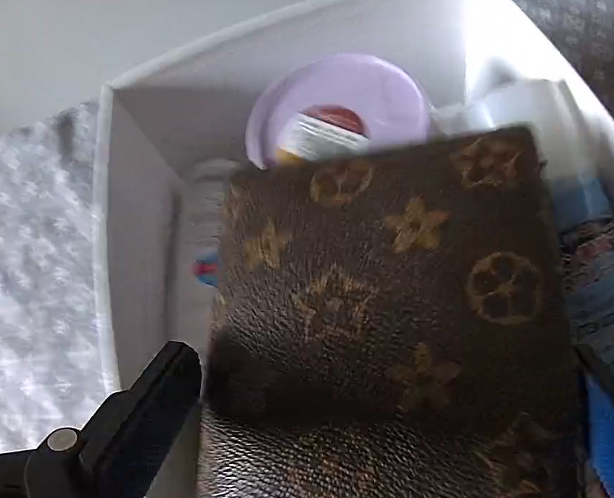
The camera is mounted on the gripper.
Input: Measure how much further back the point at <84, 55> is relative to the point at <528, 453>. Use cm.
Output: 32.5
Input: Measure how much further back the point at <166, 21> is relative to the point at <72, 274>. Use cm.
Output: 7.7
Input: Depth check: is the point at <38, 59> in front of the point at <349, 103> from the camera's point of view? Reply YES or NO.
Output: NO
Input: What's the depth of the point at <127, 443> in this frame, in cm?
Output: 7.8
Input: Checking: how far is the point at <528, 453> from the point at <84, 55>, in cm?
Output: 50.0
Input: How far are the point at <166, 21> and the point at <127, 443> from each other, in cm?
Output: 42.8
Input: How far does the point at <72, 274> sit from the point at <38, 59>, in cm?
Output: 25.8
